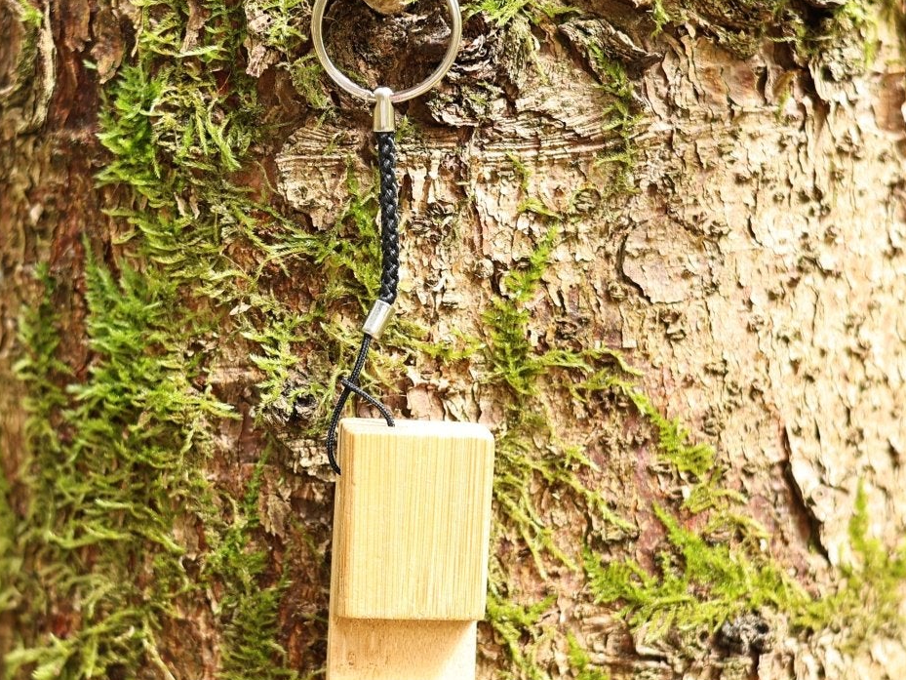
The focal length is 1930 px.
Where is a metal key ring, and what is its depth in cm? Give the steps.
Position in the image: (351, 83)
Edges: (313, 51), (457, 16)
Span in pixels = √((457 − 313)² + (51 − 16)²) = 148 px
Real span ≈ 2.7 cm
Depth = focal length × real span ÷ span in pixels = 1930 × 2.7 ÷ 148 = 35.2 cm
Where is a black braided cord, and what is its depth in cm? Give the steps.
Position in the image: (383, 295)
Edges: (335, 470), (395, 135)
Span in pixels = √((395 − 335)² + (470 − 135)²) = 340 px
Real span ≈ 6.3 cm
Depth = focal length × real span ÷ span in pixels = 1930 × 6.3 ÷ 340 = 35.8 cm
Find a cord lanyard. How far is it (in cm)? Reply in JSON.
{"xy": [385, 173], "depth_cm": 35.5}
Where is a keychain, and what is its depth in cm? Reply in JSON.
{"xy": [403, 529], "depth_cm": 35.4}
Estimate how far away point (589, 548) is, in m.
0.369
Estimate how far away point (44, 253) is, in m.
0.383
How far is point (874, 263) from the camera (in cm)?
38.0
